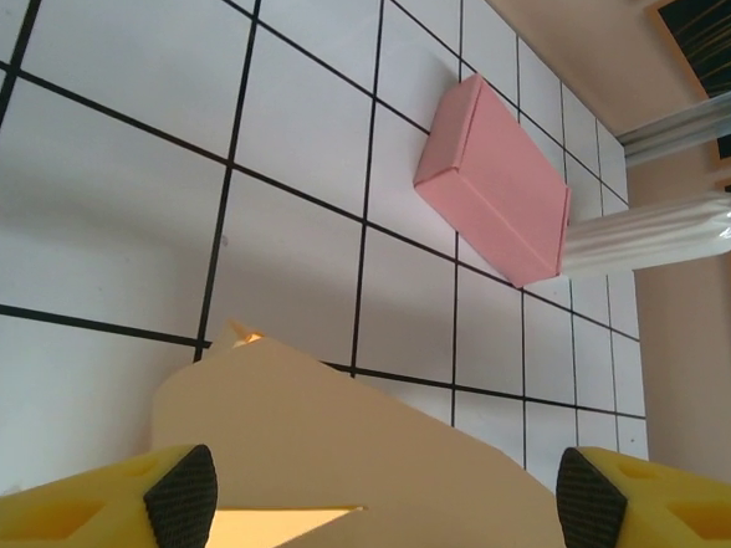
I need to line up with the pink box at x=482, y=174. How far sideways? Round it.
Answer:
right: 7 cm
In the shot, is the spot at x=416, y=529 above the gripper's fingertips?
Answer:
no
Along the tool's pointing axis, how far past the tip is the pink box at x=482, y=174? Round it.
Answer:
about 30 cm
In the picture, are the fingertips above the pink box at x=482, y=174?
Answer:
no
